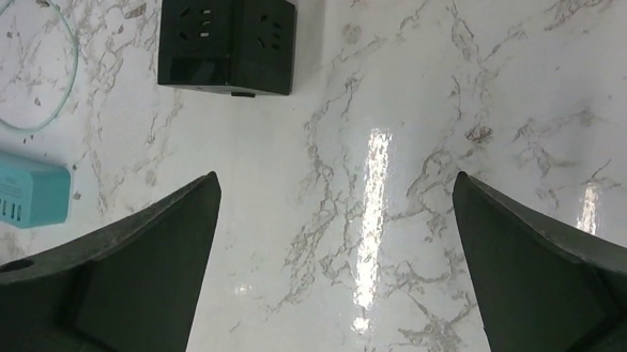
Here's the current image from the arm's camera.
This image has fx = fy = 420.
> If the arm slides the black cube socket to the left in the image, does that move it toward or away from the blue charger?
toward
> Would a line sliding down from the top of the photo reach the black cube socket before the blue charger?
yes
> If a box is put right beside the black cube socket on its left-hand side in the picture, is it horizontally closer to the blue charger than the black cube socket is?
yes
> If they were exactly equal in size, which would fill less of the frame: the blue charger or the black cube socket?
the blue charger
